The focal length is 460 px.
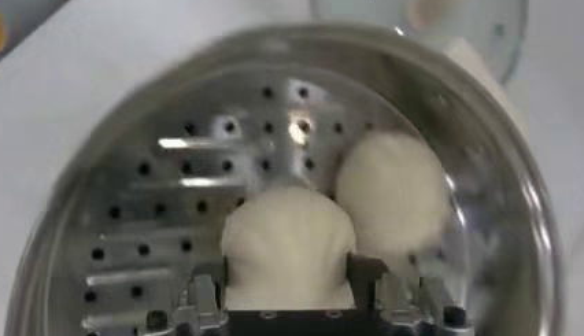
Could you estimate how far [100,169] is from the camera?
0.239m

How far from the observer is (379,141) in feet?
0.930

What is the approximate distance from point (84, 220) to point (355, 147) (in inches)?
6.53

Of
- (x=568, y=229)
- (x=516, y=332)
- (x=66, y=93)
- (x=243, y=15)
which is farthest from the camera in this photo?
(x=568, y=229)

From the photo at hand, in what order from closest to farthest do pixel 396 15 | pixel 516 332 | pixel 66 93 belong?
1. pixel 516 332
2. pixel 66 93
3. pixel 396 15

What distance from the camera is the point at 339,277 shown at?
0.769 ft

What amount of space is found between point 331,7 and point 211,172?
0.278 meters

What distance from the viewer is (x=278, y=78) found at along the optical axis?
0.282 m

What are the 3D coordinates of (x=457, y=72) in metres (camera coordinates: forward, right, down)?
(0.248, 0.089, -0.052)

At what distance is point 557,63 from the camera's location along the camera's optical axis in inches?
22.58

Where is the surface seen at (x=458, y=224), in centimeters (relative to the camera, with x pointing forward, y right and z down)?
(32.5, 11.7, 3.9)

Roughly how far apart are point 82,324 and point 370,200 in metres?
0.173

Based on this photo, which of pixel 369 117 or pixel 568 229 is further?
pixel 568 229

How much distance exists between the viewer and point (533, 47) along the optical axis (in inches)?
22.10

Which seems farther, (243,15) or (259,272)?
(243,15)

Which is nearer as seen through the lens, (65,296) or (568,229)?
(65,296)

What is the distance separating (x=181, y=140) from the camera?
25.8 cm

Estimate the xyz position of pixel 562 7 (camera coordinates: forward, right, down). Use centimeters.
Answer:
(58.0, 33.9, -20.1)

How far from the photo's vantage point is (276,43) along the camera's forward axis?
0.746 feet

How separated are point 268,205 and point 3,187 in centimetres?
25.2

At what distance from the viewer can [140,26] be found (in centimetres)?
40.0

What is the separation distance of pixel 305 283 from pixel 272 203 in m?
0.044

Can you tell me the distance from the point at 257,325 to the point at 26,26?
0.947 m
